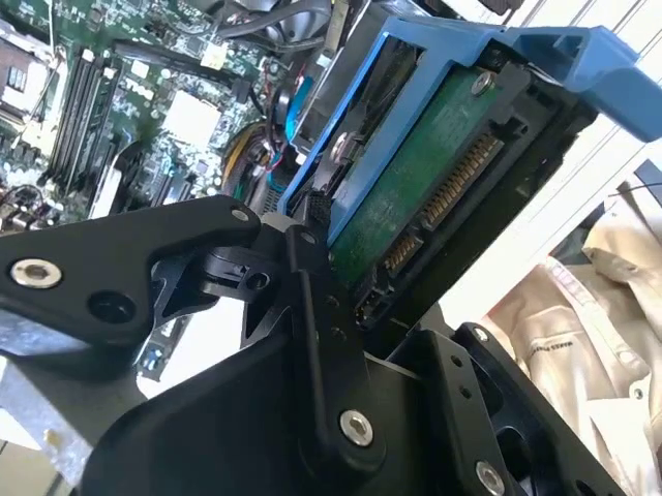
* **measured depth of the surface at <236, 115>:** 403 millimetres
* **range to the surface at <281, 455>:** 62 millimetres
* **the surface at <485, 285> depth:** 545 millimetres
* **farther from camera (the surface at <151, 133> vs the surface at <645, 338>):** the surface at <645, 338>
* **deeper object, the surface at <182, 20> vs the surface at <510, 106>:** the surface at <182, 20>
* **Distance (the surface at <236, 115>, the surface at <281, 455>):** 387 millimetres
